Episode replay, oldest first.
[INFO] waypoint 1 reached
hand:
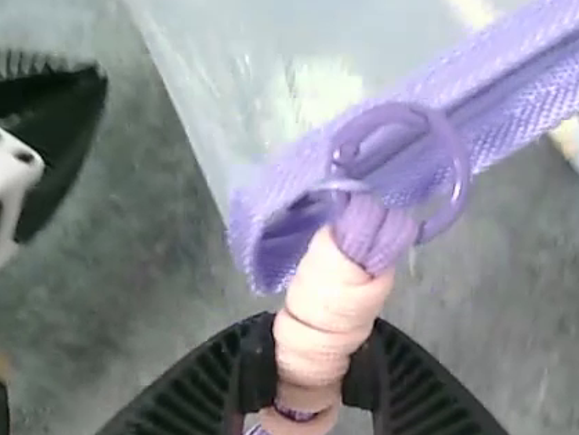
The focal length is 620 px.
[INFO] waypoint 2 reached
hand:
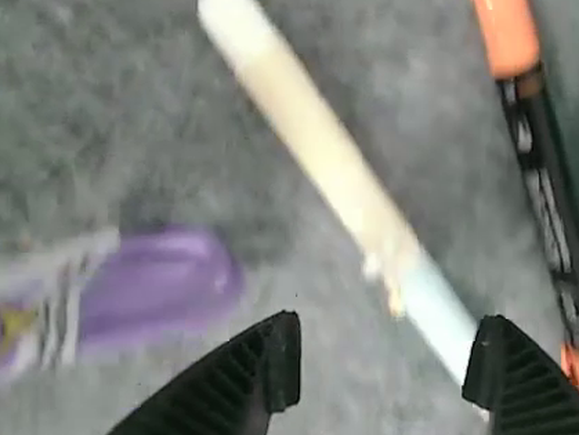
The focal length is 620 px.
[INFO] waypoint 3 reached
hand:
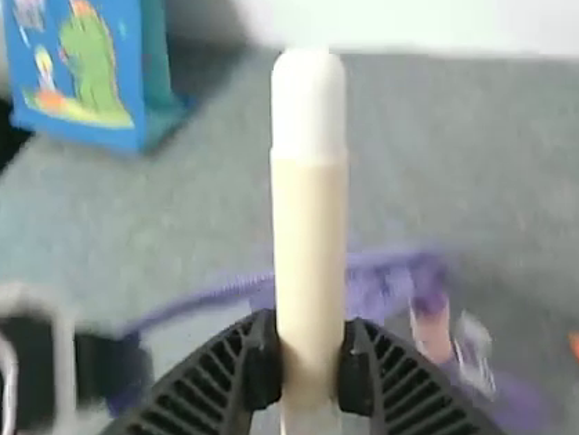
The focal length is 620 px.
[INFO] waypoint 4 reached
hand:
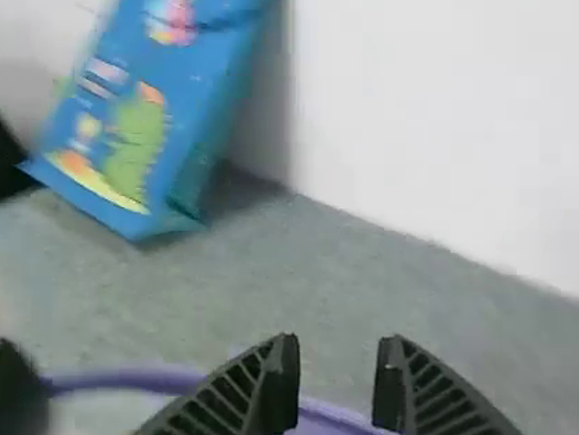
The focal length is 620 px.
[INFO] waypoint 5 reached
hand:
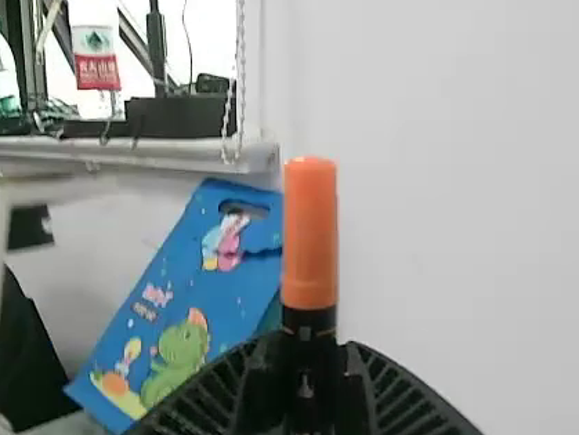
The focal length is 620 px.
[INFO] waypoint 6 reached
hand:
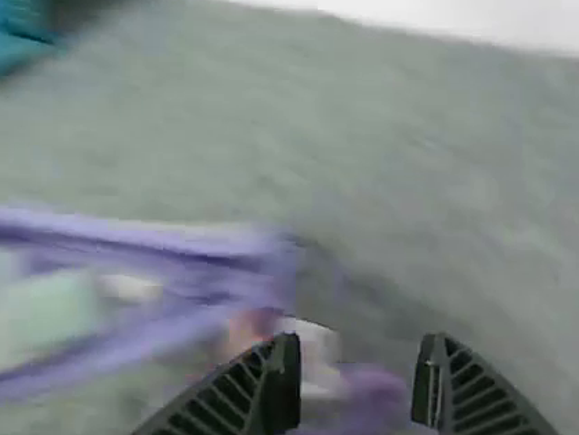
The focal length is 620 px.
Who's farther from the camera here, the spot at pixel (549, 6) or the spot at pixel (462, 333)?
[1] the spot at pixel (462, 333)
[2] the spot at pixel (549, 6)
[2] the spot at pixel (549, 6)
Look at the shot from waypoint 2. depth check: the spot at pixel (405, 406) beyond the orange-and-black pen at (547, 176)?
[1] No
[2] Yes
[2] Yes
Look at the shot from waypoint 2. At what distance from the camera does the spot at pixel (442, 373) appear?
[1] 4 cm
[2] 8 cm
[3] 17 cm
[3] 17 cm
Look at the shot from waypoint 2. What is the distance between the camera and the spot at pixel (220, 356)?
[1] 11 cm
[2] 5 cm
[1] 11 cm
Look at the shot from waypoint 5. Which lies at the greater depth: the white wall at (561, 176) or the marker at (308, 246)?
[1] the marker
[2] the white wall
[2] the white wall
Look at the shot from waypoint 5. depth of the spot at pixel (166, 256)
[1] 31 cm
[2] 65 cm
[2] 65 cm
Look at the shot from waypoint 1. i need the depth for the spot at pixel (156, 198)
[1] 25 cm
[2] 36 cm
[1] 25 cm
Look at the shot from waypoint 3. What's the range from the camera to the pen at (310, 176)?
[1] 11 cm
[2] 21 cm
[1] 11 cm
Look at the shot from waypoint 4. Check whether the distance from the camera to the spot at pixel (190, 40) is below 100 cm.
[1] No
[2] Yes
[2] Yes
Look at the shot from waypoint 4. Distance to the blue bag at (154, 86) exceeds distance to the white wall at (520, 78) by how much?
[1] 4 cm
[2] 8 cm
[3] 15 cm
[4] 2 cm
[3] 15 cm
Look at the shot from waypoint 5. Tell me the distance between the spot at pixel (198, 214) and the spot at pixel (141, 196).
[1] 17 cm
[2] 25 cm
[1] 17 cm
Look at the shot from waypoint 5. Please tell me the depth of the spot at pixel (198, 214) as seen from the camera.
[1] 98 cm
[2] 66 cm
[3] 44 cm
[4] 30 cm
[2] 66 cm
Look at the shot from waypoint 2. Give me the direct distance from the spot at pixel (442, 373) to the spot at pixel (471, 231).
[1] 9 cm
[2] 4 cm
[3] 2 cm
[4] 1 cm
[2] 4 cm
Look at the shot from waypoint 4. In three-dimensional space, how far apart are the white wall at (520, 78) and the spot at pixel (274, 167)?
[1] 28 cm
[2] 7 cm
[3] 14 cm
[1] 28 cm
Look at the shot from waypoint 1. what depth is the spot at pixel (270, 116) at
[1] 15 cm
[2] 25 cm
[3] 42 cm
[2] 25 cm
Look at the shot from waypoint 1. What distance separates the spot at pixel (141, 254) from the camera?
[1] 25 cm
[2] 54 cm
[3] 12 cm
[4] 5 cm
[1] 25 cm
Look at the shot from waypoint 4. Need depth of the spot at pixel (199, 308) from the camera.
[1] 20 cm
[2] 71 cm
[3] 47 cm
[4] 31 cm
[3] 47 cm
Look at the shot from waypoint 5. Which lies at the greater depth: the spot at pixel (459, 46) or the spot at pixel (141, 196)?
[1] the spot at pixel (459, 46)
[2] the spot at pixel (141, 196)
[2] the spot at pixel (141, 196)
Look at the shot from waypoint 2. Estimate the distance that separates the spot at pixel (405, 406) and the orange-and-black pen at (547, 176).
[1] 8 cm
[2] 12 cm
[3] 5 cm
[1] 8 cm
